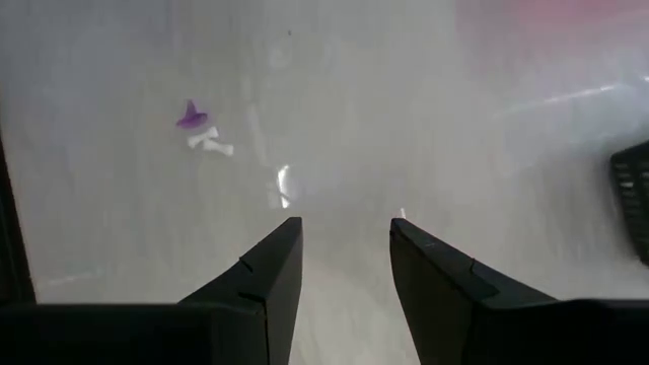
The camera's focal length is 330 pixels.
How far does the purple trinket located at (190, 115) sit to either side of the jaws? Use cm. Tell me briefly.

Roughly 11.7cm left.

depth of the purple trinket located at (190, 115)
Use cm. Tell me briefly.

I'd say 26.4cm.

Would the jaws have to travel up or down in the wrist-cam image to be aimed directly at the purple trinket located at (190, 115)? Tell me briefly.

It's up.

